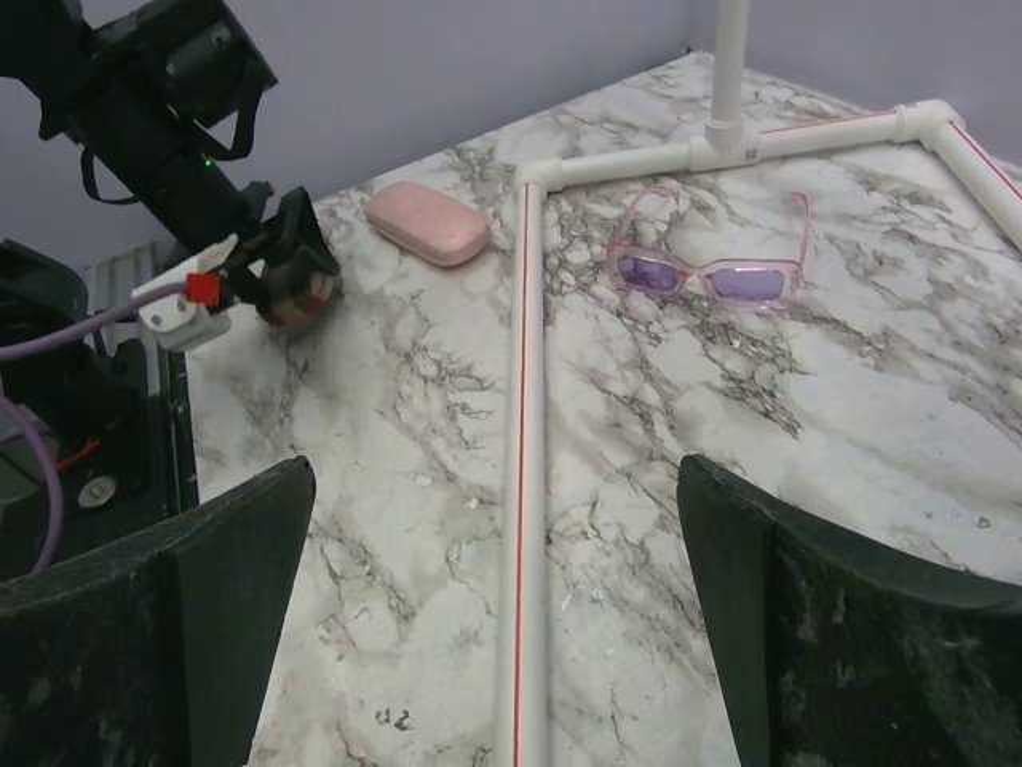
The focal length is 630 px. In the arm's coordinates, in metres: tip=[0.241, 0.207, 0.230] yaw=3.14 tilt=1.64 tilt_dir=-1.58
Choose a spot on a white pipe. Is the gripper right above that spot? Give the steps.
White pipe: at (522, 742)
Spot straight below the gripper: (577, 737)
Gap right in the picture ≈ -0.023 m
Gap up in the picture ≈ -0.007 m
Picture right, in the arm's axes = (cos(yaw), sin(yaw)) = (cos(3.14), sin(3.14)) = (-1.000, 0.002)
Picture up, in the arm's axes = (-sin(yaw), cos(yaw)) = (-0.002, -1.000)
Move = gap right * picture right + gap up * picture up = -0.023 * (-1.000, 0.002) + (-0.007) * (-0.002, -1.000) = (0.023, 0.007) m
Target = tip + move = (0.241, 0.207) + (0.023, 0.007) = (0.264, 0.214) m
Length of the move = sqrt(0.023^2 + 0.007^2) = 0.024 m
Lined up (within 0.02 m)? 0.024 >= 0.02, so no
